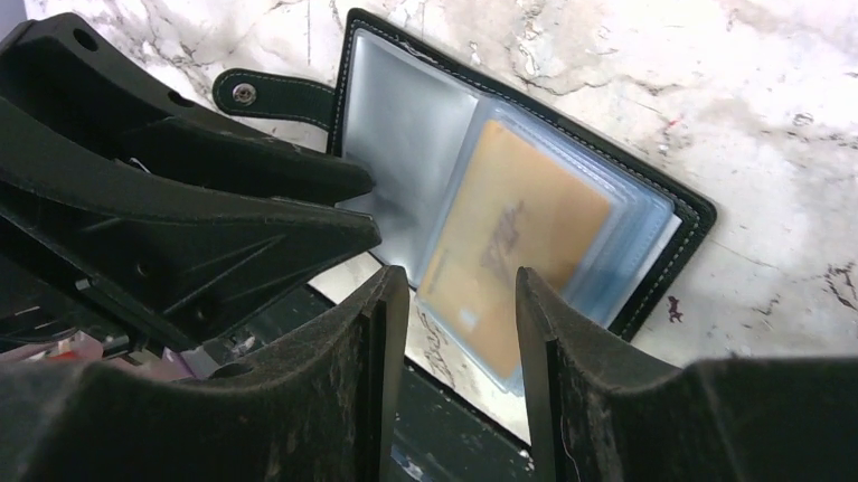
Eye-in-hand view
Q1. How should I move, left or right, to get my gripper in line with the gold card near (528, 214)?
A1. right

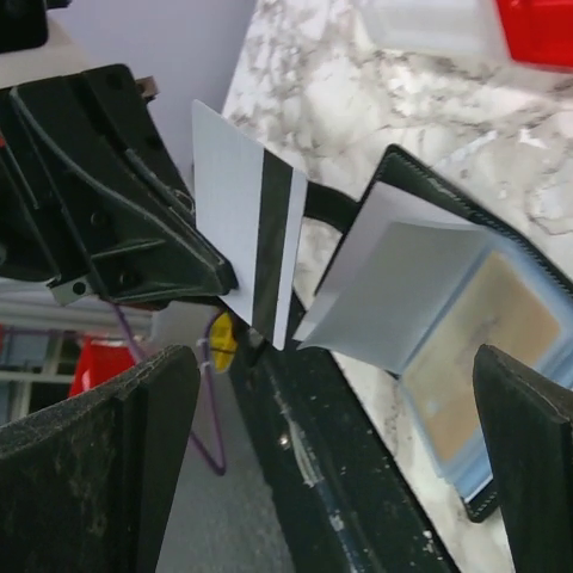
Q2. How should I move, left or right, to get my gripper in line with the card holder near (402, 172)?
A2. right

